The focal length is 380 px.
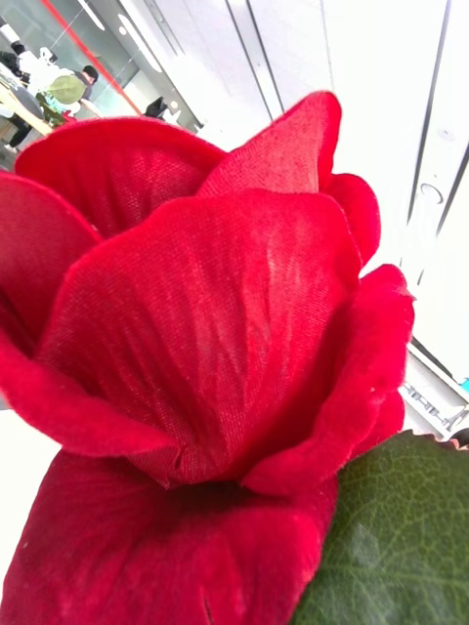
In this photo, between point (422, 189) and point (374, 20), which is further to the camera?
point (422, 189)

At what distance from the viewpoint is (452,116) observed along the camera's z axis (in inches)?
97.71

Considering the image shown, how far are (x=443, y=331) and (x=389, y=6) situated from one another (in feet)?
12.541

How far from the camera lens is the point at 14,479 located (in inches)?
20.31

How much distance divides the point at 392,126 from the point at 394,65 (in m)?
0.546

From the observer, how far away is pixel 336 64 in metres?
2.929

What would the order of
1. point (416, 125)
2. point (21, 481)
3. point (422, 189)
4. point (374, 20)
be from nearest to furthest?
point (21, 481) < point (374, 20) < point (416, 125) < point (422, 189)

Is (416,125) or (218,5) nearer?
(416,125)

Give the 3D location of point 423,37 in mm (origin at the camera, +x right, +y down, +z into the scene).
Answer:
(1113, -1606, 2206)

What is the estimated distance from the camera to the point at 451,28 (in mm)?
2046

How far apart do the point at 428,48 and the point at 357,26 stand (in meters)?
0.542

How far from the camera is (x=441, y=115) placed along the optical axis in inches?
100.38

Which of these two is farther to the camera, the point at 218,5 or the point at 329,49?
the point at 218,5

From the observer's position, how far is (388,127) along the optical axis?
3040 millimetres

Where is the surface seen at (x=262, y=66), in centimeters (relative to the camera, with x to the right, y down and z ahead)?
(29.5, -242.9, 374.4)

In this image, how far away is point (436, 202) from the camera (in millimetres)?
3338

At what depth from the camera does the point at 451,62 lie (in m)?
2.198

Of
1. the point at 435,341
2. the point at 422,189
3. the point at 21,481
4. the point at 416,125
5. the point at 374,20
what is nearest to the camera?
the point at 21,481

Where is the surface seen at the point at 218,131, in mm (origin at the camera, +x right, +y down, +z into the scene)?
(-211, -2739, 5749)

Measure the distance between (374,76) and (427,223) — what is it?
155.6cm

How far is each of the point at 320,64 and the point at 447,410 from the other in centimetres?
411.0

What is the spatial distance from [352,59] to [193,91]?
3.380 meters

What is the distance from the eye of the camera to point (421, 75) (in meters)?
2.412
